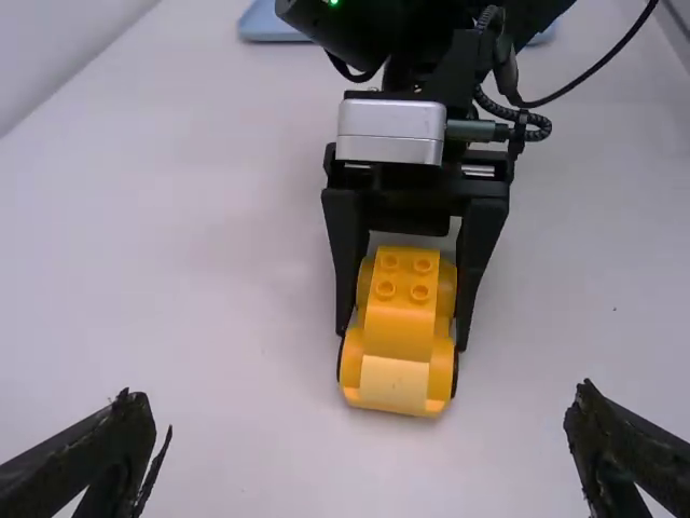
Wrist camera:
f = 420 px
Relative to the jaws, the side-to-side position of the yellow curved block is 0.8 in to the right.
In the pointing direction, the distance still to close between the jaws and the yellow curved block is 3.7 in.
